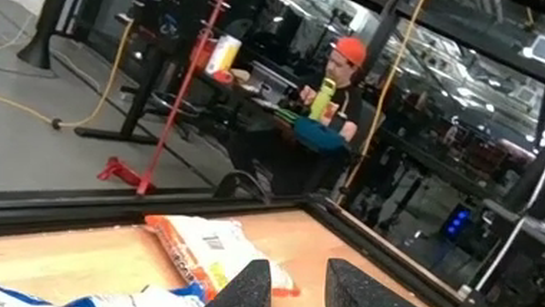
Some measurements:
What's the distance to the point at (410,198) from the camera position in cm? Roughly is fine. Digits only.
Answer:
341
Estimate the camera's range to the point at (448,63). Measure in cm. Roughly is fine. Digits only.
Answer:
342
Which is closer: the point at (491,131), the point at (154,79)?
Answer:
point at (154,79)
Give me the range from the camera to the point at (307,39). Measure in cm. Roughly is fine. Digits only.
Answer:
363
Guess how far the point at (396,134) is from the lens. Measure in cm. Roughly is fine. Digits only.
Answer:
348
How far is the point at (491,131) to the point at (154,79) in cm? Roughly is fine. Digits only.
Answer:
229
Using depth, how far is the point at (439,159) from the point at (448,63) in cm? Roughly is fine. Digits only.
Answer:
69
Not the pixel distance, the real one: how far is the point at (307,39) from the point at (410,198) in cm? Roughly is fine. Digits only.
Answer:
142
